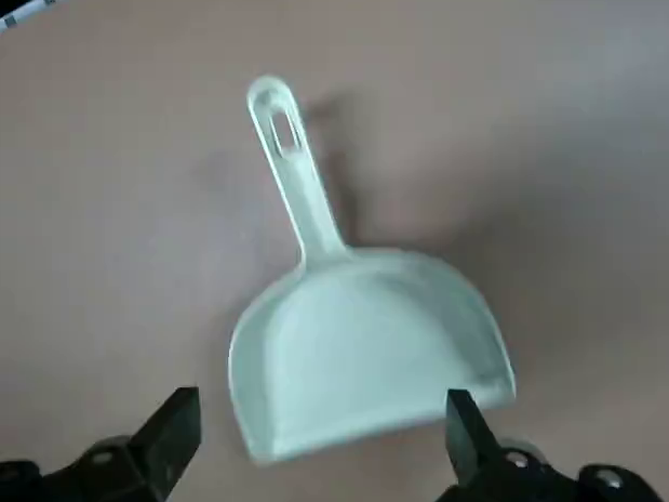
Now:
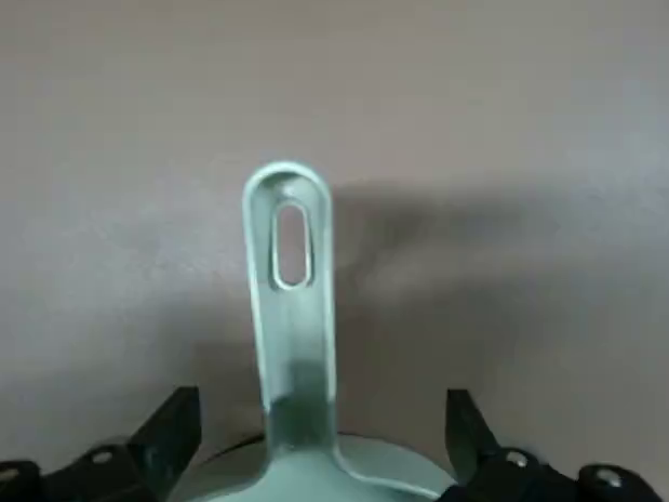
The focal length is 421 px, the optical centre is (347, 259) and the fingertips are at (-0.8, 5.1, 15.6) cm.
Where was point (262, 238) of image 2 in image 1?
[268, 135]
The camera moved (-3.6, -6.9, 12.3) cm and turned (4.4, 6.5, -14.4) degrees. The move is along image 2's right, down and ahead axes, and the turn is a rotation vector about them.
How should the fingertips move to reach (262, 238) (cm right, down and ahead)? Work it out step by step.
In image 1: (268, 135)
Lens distortion: small
Without the rotation = (268, 135) rotated by (-4.4, -6.5, 14.4) degrees = (250, 145)
Parallax in y = 145 - 238 = -93 px
Pixels from centre = 145 - 259 = -114 px
Depth = (focal length * move down - pixels from centre * move ahead) / parallax = (421 * (-6.9) - (-114) * 12.3) / (-93) = (-2904.9 - (-1402.2)) / (-93) = -1502.7 / (-93) = 16.2 cm
Right of the camera = (x - centre x) * depth / focal length = (262 - 347) * 16.2 / 421 = -3.3 cm
Down from the camera = (y - centre y) * depth / focal length = (238 - 259) * 16.2 / 421 = -0.8 cm
Offset = (right, down, depth) - fingertips = (-3.3, -0.8, 16.2) - (-0.8, 5.1, 15.6) = (-2.5, -5.9, 0.6) cm
Between the fingers? no
